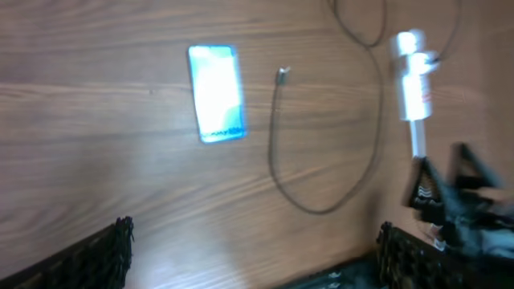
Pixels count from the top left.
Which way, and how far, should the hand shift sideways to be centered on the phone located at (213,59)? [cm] 7.4 cm left
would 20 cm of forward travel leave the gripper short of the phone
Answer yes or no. yes
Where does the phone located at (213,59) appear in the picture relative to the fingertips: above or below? above
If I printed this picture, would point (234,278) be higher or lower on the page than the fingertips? lower
